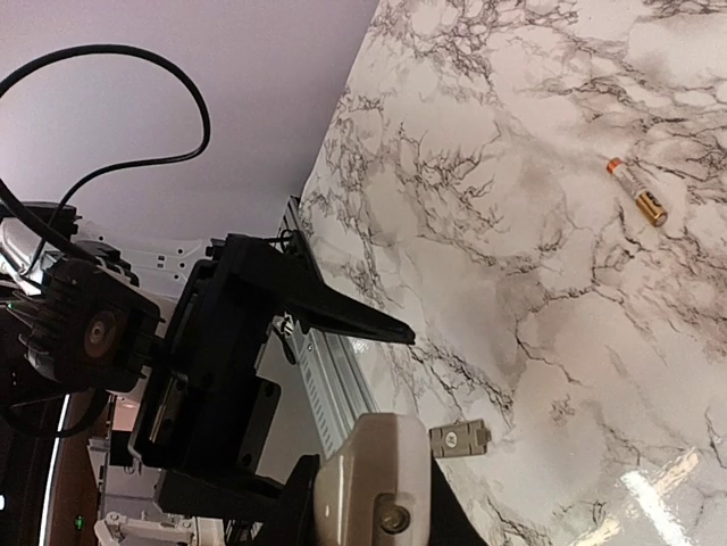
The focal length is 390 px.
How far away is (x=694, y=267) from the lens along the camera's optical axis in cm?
13.0

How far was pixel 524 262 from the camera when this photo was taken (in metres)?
0.229

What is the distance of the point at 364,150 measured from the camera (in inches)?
18.76

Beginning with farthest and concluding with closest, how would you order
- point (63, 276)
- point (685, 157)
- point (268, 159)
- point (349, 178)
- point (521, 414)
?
point (268, 159) → point (349, 178) → point (521, 414) → point (685, 157) → point (63, 276)

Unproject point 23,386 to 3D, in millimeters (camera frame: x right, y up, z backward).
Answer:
(-166, -58, -141)

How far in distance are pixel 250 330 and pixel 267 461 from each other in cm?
55.0

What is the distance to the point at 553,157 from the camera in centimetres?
21.5

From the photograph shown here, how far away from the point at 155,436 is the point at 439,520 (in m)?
0.138

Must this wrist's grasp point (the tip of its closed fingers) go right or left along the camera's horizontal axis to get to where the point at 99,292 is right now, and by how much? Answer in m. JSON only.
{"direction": "left", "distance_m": 0.082}

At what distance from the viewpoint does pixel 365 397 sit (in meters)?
0.373

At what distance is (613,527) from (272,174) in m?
0.703

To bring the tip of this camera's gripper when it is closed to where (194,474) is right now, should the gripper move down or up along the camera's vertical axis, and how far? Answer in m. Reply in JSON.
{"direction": "down", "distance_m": 0.032}

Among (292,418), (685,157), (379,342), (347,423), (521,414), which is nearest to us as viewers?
(685,157)

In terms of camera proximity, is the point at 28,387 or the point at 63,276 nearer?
the point at 63,276

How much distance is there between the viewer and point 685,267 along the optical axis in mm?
134

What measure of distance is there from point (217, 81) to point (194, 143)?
0.384 feet

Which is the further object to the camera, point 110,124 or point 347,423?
point 110,124

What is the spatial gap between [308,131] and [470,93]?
42.9cm

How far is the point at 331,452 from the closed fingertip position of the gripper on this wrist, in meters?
0.358

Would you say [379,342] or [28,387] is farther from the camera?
[379,342]

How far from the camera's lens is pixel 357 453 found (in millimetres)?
61

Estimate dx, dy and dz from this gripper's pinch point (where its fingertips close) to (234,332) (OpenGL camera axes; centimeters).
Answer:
(-5.7, 2.3, -7.6)

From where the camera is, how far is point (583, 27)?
194 mm

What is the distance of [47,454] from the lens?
3.289 metres

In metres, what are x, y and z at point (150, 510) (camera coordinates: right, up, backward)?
(-1.734, -2.035, -2.584)

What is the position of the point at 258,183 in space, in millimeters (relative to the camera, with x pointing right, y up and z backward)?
(-180, 161, -706)

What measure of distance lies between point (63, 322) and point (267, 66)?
24.24 inches
